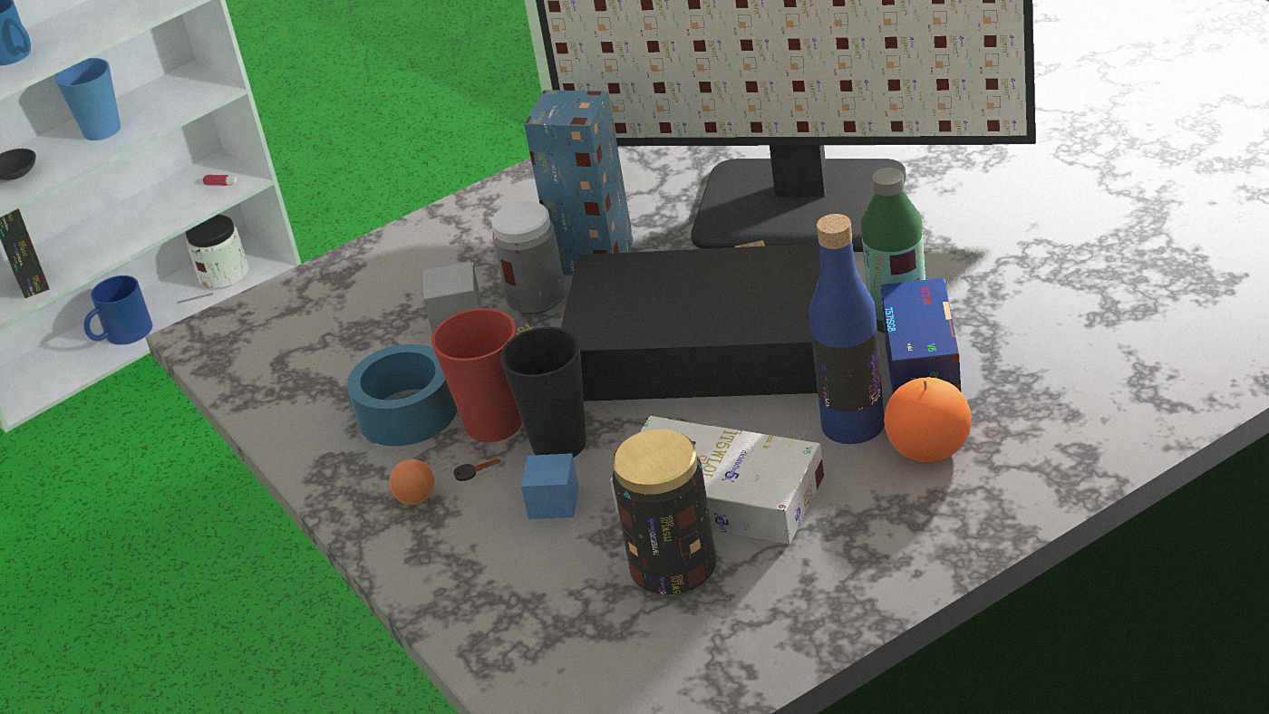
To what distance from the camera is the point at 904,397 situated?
73.52 inches

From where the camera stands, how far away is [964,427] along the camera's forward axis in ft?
6.113

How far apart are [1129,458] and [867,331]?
264 mm

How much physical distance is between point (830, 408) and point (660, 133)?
456 mm

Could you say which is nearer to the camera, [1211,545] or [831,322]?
[1211,545]

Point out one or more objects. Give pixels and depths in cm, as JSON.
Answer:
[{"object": "ball", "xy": [411, 482], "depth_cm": 192.2}]

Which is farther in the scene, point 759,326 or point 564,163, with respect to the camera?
point 564,163

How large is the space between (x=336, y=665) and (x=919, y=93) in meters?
1.168

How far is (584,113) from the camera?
2.104 meters

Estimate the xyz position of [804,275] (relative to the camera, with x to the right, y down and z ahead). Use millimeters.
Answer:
(169, -81, 2045)

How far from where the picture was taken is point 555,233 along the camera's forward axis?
85.98 inches

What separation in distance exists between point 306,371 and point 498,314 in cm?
26.8

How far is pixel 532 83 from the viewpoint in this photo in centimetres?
394.2

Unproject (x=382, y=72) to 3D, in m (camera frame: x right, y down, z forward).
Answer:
(-0.497, -0.563, 4.062)

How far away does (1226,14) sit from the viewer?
96.66 inches

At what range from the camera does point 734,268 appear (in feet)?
6.795

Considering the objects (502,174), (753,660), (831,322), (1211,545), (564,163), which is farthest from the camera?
(502,174)

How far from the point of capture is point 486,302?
7.208 ft
